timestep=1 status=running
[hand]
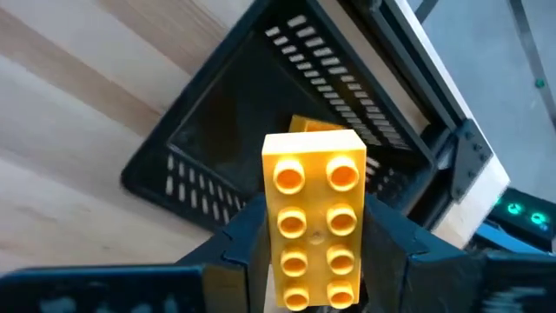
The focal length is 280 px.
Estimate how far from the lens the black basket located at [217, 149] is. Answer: 0.179 m
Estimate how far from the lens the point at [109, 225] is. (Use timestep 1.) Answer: 0.166 m
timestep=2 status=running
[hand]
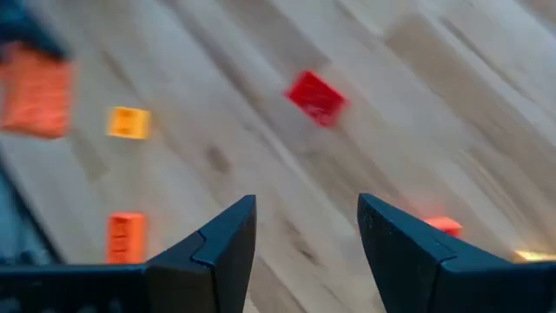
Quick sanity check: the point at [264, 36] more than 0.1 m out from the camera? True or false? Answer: True
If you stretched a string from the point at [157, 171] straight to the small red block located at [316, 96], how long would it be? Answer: 0.192 m
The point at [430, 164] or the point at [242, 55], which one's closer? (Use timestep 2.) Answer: The point at [430, 164]
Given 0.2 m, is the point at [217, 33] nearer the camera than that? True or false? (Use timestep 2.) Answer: False
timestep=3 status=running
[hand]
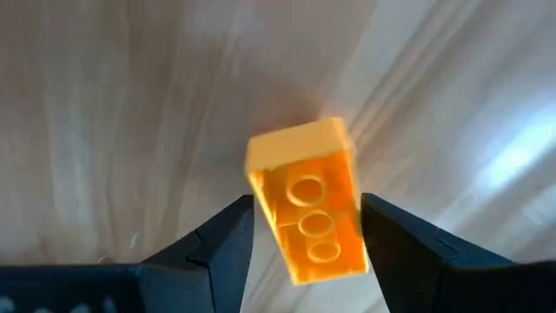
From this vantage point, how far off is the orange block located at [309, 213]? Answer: 0.097 m
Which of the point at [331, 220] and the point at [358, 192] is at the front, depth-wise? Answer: The point at [331, 220]
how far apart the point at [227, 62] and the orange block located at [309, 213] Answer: 0.057 m
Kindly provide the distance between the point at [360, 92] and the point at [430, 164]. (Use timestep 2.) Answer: 0.088 m
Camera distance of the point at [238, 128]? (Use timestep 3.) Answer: 0.104 m
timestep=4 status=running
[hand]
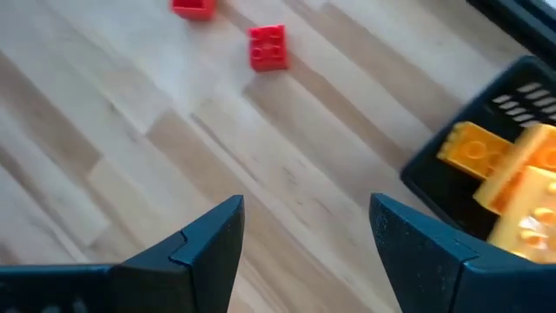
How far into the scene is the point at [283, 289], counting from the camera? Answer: 0.253 m
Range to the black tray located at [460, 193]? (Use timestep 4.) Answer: 0.232 m
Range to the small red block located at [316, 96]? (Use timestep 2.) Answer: 0.250 m
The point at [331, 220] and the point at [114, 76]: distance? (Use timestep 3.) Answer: 0.087 m
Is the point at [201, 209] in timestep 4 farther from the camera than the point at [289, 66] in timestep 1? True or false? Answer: True
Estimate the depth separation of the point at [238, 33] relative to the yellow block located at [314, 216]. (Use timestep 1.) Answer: 0.024 m
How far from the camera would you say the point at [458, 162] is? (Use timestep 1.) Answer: 0.253 m
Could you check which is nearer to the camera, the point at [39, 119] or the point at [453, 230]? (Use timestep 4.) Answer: The point at [453, 230]
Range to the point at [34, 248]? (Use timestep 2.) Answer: 0.363 m
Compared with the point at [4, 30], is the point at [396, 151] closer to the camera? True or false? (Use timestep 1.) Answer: False
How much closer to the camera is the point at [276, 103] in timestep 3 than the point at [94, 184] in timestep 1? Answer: 0.057 m
